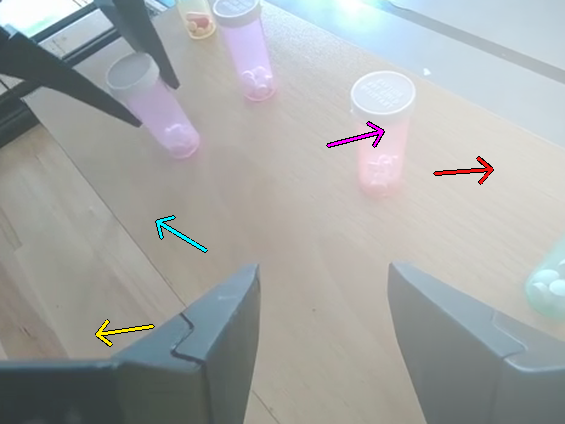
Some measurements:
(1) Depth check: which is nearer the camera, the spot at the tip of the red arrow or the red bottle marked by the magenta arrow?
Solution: The red bottle marked by the magenta arrow.
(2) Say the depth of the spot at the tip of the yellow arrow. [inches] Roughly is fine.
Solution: Approximately 14 inches.
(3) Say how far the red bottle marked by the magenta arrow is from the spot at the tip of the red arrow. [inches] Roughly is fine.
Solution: Approximately 3 inches.
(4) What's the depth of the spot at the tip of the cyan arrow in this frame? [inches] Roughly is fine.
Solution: Approximately 9 inches.
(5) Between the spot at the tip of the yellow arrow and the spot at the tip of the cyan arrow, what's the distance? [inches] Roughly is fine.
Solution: Approximately 8 inches.
